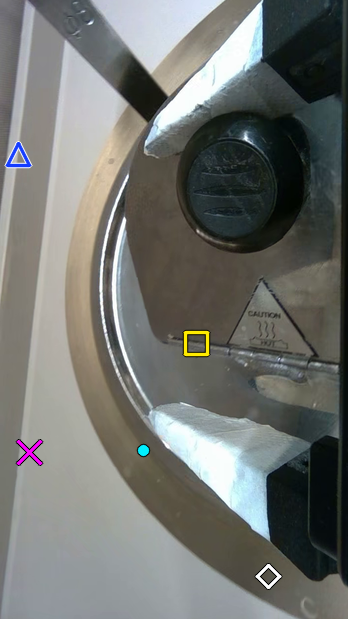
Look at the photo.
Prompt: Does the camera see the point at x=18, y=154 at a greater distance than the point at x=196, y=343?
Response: Yes.

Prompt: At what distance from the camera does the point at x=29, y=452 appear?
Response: 0.261 m.

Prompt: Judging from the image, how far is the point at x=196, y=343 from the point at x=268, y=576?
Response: 0.113 m.

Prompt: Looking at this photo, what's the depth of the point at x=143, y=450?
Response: 0.189 m.

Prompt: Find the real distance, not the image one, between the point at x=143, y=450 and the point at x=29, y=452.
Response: 0.127 m.

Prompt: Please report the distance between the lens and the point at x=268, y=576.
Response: 0.146 m.

